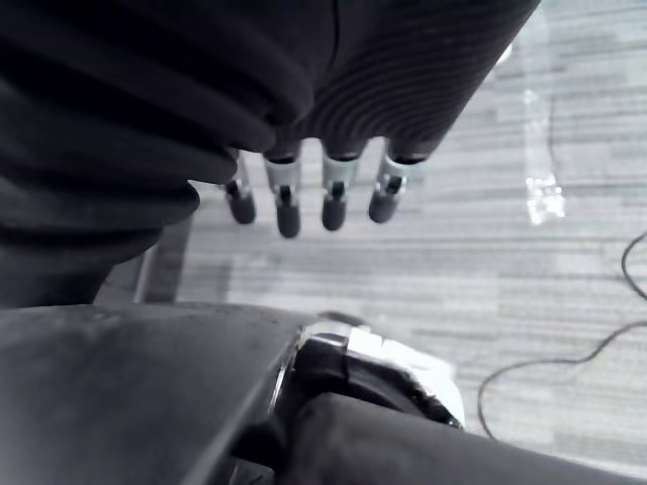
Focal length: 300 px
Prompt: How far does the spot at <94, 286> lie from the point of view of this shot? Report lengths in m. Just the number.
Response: 0.073

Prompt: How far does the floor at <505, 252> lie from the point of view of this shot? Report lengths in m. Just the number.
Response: 0.534

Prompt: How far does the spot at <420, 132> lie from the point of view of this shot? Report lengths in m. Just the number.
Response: 0.103

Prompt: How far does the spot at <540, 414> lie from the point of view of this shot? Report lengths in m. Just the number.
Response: 0.465

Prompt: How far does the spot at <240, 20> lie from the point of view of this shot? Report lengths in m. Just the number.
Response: 0.048

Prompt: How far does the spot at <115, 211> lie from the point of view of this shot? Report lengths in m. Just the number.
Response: 0.061

